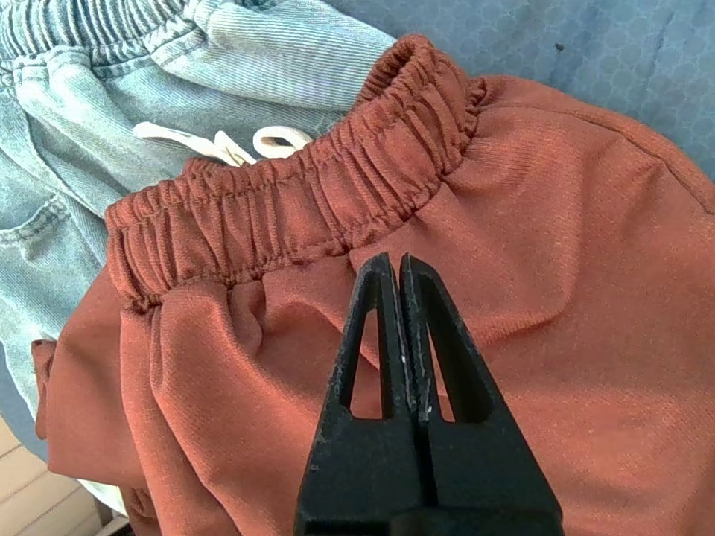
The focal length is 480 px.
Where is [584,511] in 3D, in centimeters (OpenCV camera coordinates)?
(7.9, 8.5, 16.5)

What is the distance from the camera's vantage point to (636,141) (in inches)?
6.10

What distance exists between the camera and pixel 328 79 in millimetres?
190

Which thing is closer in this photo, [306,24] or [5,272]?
[306,24]

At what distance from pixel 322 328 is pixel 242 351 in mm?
25

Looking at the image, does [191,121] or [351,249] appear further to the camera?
[191,121]

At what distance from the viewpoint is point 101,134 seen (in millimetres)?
231

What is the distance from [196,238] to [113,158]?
0.428 ft

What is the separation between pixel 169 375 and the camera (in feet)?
0.49

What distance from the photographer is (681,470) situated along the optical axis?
0.16 meters

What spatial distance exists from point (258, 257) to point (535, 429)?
0.11 metres

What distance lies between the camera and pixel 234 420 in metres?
0.15

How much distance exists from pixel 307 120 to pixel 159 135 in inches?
2.73

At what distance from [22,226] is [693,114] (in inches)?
13.18

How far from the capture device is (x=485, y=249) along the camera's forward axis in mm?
150

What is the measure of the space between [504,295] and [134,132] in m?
0.18

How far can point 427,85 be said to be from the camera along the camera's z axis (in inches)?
5.74

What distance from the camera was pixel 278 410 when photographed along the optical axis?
0.15m

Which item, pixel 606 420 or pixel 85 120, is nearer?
pixel 606 420

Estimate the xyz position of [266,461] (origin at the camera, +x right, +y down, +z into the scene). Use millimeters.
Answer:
(-31, 65, 162)

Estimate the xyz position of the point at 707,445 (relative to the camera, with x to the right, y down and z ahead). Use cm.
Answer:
(11.3, 5.8, 15.4)
